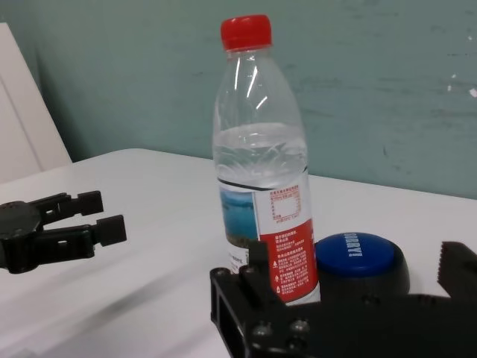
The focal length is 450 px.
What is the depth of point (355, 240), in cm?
38.0
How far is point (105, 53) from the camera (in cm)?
98.0
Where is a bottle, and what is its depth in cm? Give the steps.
Pixel: (258, 134)
Edges: (215, 164), (307, 156)
Size in pixels = √((307 − 215)² + (164 − 156)²) = 92 px
True size ≈ 6.1 cm
Distance from the camera = focal length × true size / size in pixels = 450 × 6.1 / 92 = 29.8 cm
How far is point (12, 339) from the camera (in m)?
0.38
